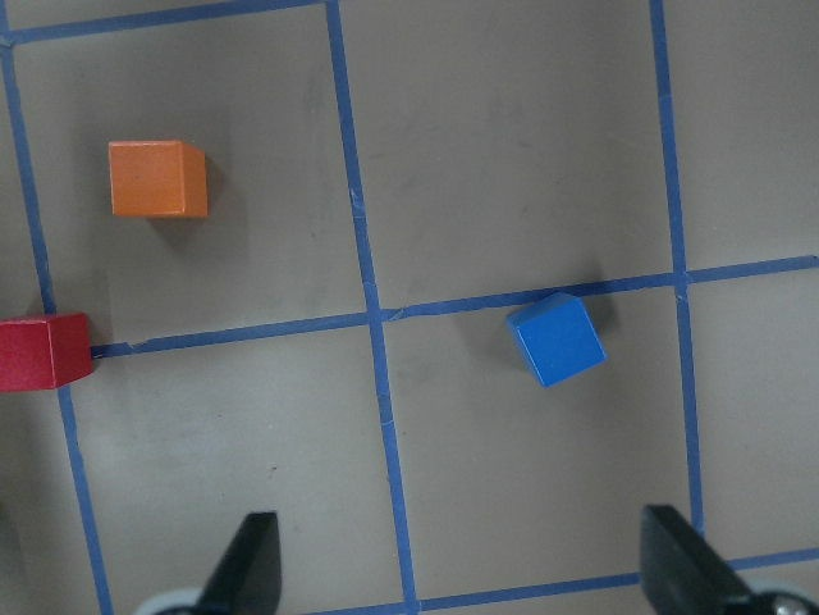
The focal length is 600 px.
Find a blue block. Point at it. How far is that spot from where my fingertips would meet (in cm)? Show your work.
Where the fingertips would meet: pixel (455, 522), depth ≈ 16.0 cm
Blue block: pixel (556, 336), depth ≈ 40.8 cm
Forward = object depth − fingertip depth = 40.8 − 16.0 = 24.8 cm
Right of the fingertips ≈ 8.7 cm
Down from the fingertips ≈ -3.8 cm
Distance = √(forward² + right² + down²) = √(24.8² + 8.7² + (-3.8)²) = 26.6 cm
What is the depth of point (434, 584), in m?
0.480
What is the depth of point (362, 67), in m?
0.438
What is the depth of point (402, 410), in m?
0.465
